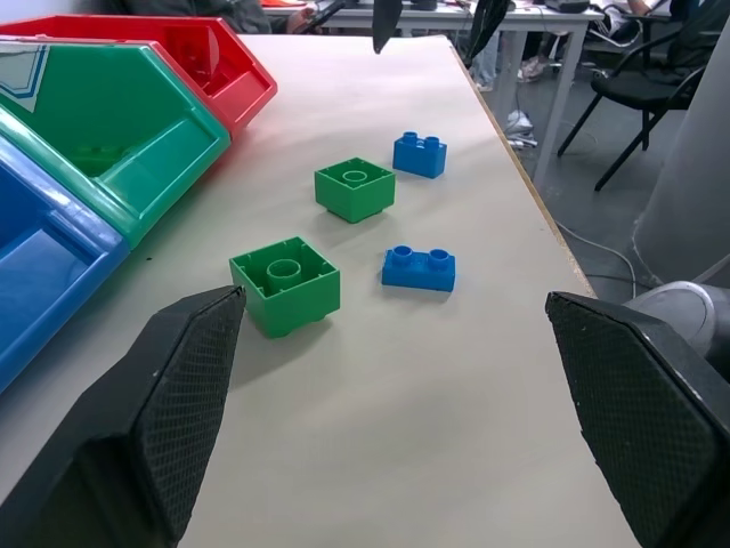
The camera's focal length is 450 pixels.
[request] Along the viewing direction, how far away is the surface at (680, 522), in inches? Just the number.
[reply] 2.4
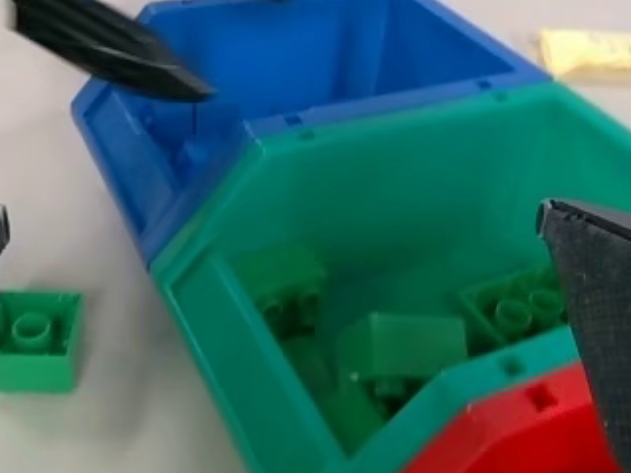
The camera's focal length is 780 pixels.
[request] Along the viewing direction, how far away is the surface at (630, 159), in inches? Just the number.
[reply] 11.6
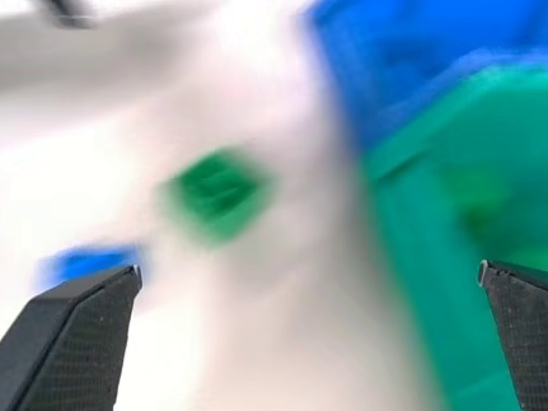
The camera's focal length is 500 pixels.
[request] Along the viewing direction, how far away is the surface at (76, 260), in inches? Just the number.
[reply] 8.1
